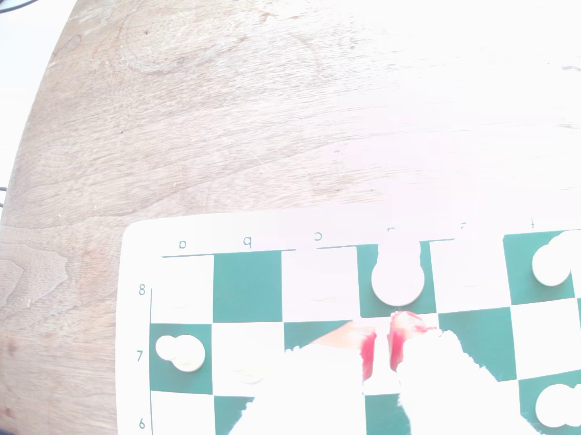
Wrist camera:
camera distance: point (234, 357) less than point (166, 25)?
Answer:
Yes.
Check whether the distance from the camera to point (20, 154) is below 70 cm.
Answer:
Yes.
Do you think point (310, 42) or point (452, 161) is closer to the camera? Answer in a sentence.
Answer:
Pretty sure it's point (452, 161).
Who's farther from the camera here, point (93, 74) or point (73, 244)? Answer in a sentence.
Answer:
I think point (93, 74).
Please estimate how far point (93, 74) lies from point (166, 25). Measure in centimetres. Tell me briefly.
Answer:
Estimated: 6.8 cm.
